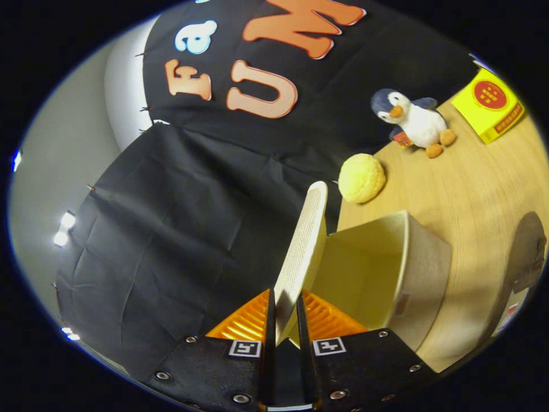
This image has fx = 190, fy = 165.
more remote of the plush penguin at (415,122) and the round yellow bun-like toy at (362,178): The round yellow bun-like toy
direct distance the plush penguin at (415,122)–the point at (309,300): 465 mm
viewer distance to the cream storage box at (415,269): 156 mm
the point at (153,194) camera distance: 845 mm
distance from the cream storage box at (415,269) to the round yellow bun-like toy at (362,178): 378 mm
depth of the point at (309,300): 113 mm
